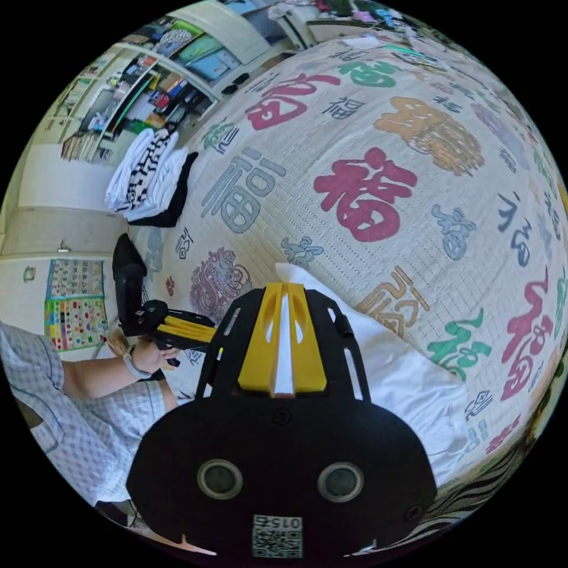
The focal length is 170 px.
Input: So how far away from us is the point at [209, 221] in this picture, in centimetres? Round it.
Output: 30 cm
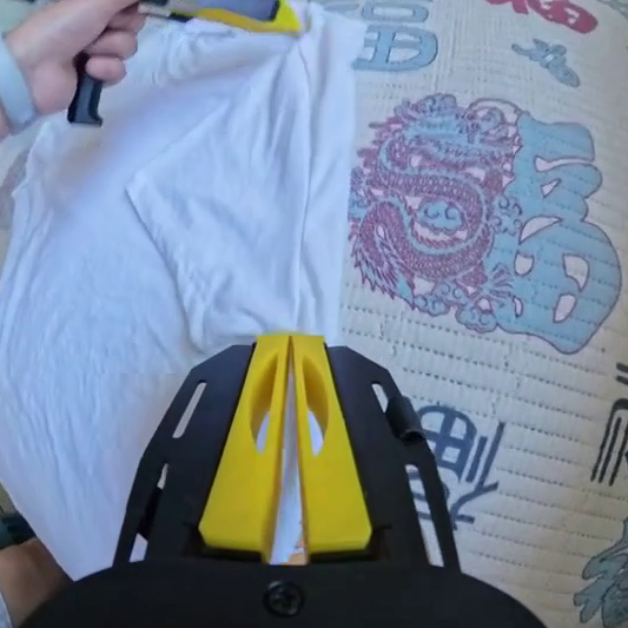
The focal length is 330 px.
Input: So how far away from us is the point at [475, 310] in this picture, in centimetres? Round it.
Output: 19 cm
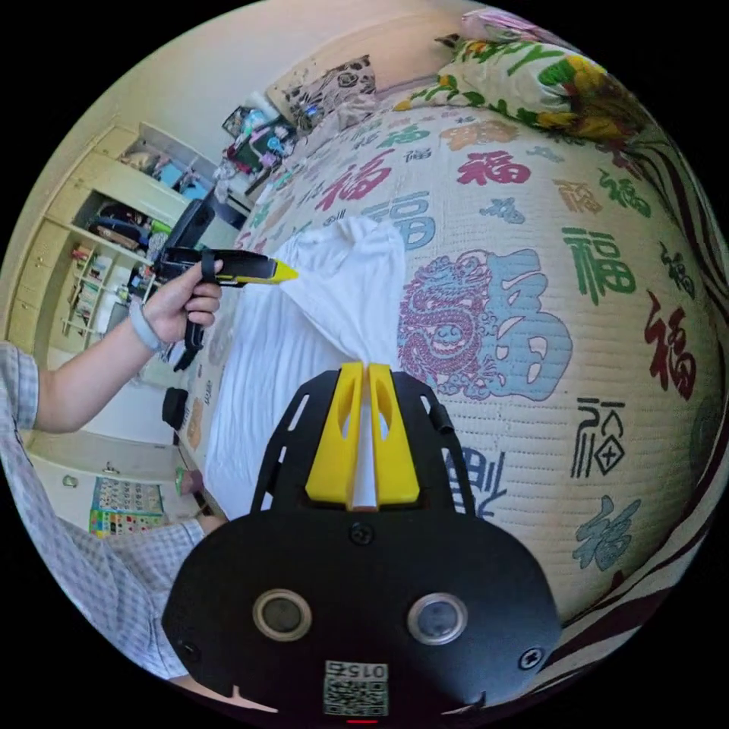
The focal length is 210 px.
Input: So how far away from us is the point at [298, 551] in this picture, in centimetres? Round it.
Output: 4 cm
